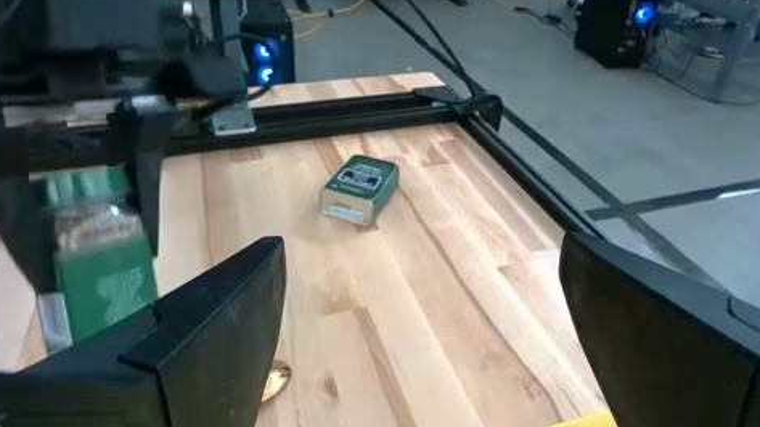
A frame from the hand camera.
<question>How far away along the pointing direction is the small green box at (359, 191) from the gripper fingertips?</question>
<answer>39.8 cm</answer>
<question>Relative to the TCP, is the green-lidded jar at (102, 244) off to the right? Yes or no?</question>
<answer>no</answer>
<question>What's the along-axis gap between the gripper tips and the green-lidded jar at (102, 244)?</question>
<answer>11.6 cm</answer>
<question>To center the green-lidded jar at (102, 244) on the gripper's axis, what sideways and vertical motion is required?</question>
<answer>left 14.1 cm and down 5.7 cm</answer>
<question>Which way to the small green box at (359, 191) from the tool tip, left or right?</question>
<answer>left</answer>
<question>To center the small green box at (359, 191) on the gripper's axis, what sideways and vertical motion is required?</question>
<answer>left 3.9 cm and down 14.7 cm</answer>
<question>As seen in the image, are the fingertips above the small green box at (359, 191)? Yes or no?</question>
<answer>no</answer>
